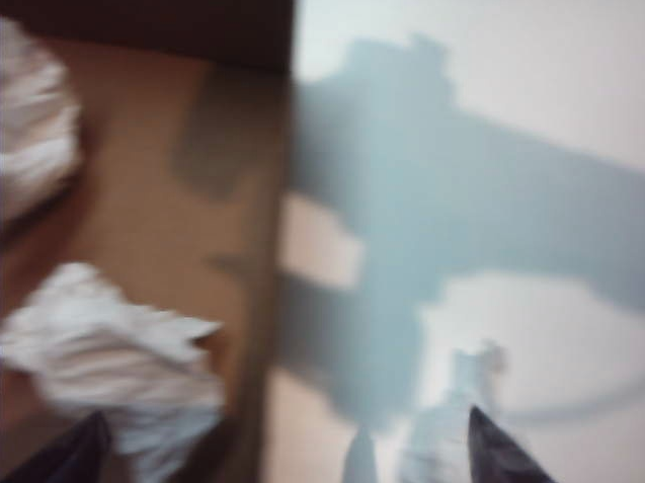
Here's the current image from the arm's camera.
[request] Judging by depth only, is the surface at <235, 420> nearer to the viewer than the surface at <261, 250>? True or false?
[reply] True
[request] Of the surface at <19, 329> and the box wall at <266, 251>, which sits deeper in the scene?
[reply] The box wall at <266, 251>
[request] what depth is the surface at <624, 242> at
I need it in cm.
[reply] 21.1 cm
